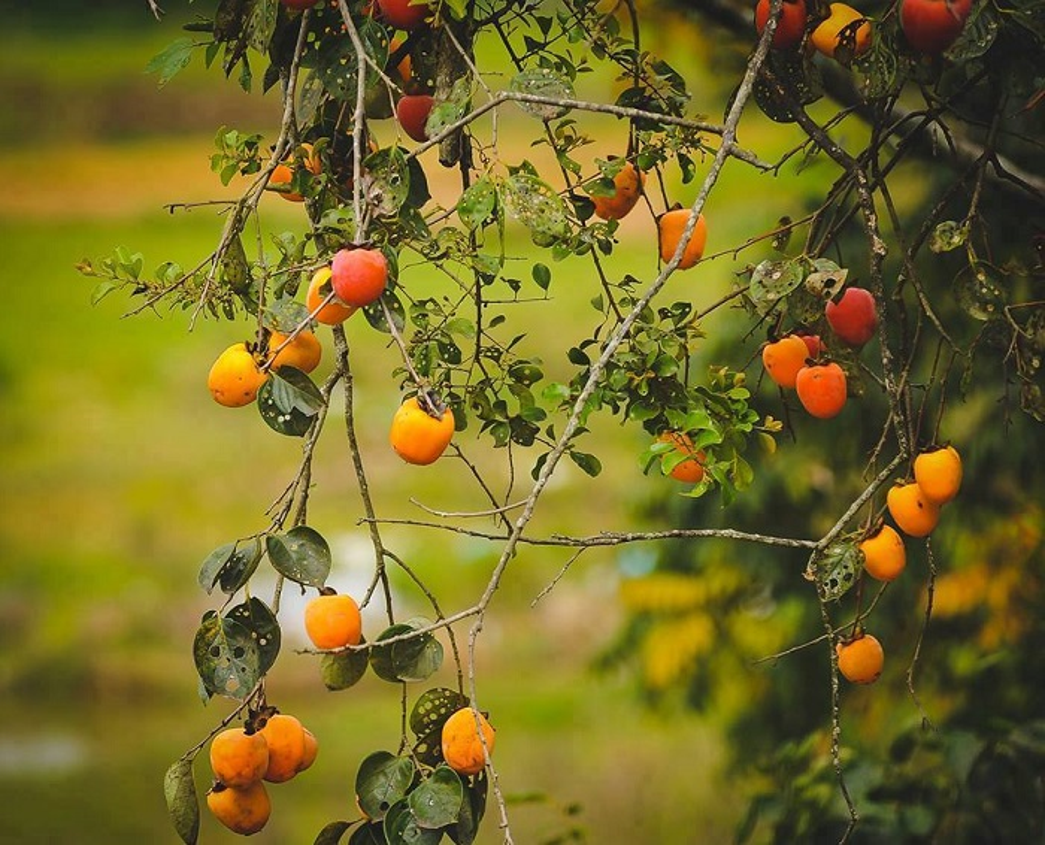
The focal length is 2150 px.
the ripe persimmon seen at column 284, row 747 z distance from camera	1.67 meters
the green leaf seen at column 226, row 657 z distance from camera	1.61 meters
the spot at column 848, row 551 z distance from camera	1.71 meters
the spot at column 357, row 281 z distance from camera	1.53 meters
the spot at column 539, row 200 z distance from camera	1.63 meters
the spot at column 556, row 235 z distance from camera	1.64 meters
